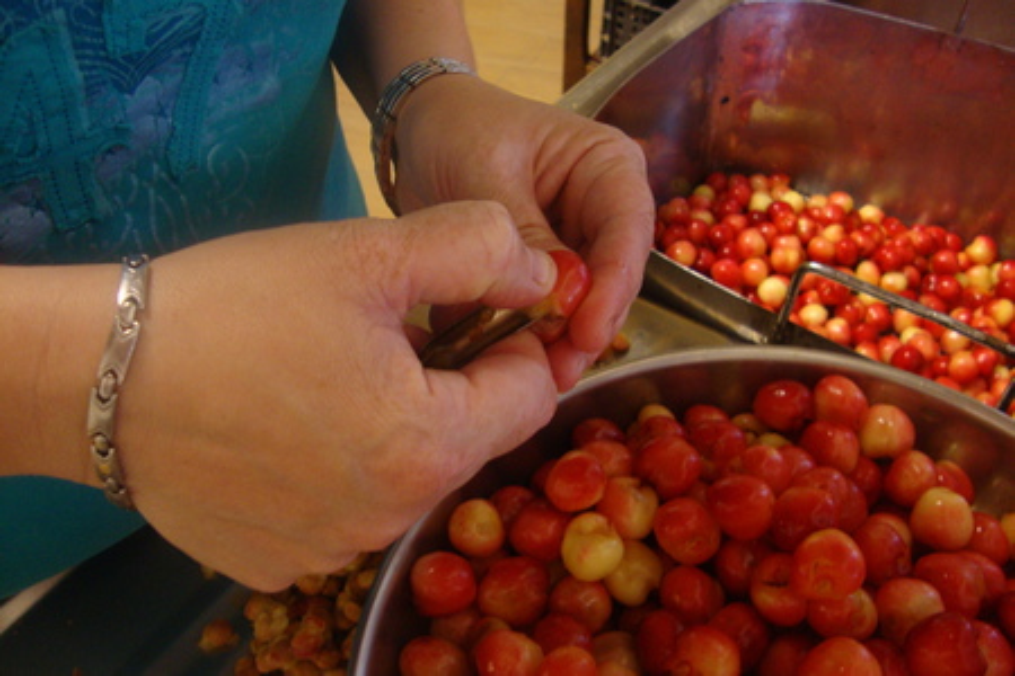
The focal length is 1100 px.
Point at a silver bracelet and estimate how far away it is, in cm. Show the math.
Location: (116, 379)
Opposite edges: (107, 496), (131, 258)
Size in the image = sqrt((131 - 107)**2 + (496 - 258)**2) = 239 px
Actual size ~ 6.0 cm
Distance from the camera = focal length * actual size / size in the image = 1100 * 6.0 / 239 = 27.6 cm
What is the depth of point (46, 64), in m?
0.365
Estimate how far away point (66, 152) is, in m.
0.388
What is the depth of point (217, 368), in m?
0.279
